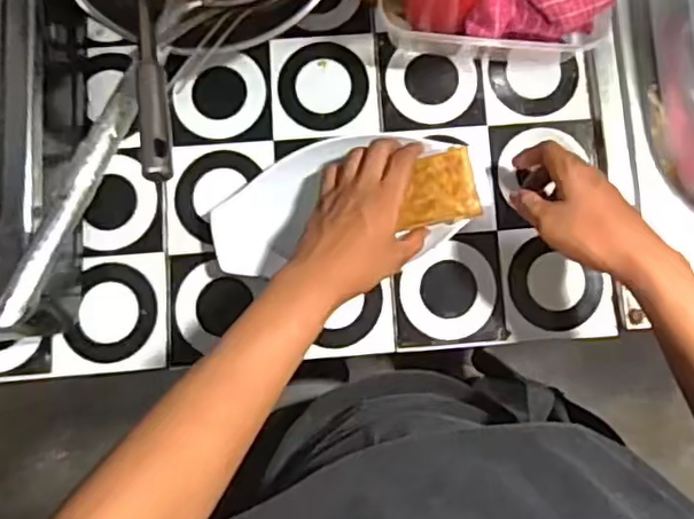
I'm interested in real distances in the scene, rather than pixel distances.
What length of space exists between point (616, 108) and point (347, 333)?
1.053 ft

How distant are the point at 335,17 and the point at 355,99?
82 millimetres

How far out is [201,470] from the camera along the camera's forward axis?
422mm

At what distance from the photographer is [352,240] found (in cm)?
53.5

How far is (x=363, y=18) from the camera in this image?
63.2 cm

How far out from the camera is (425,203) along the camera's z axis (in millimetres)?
599

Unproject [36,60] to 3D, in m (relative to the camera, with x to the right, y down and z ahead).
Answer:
(-0.238, -0.158, 0.540)

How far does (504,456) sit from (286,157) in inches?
13.77

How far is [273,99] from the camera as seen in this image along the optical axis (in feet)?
2.098

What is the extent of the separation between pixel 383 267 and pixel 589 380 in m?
0.892

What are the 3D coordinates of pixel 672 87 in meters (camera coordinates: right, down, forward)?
(0.346, -0.183, 0.678)

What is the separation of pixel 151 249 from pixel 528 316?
13.73 inches

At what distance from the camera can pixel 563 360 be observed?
131.5 cm

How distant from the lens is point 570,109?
615 mm

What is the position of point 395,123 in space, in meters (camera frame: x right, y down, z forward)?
(0.047, -0.131, 0.633)

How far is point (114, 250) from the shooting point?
64.3 centimetres

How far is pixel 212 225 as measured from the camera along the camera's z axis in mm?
620
